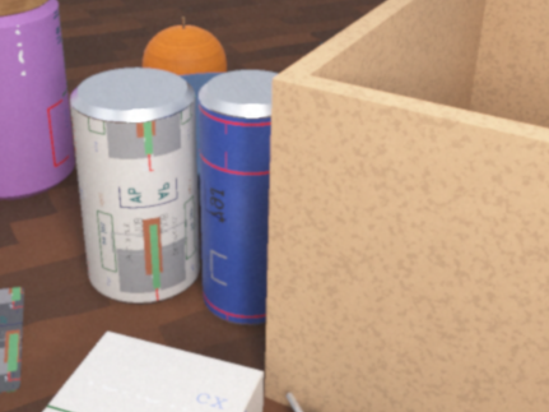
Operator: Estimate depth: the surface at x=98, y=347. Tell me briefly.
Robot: It's 39.7 centimetres away.
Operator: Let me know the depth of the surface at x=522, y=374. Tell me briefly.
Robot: The depth is 32.7 centimetres.
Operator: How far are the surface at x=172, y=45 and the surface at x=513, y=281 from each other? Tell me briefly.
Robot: 42.5 centimetres or so.
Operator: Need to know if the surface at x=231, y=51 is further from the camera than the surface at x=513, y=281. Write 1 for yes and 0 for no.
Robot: 1
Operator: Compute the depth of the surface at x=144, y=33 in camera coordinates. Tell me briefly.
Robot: Looks like 86.1 centimetres.
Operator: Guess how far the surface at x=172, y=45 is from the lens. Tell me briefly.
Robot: Looks like 66.2 centimetres.
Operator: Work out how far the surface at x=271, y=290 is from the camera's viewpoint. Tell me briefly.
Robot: 37.4 centimetres.
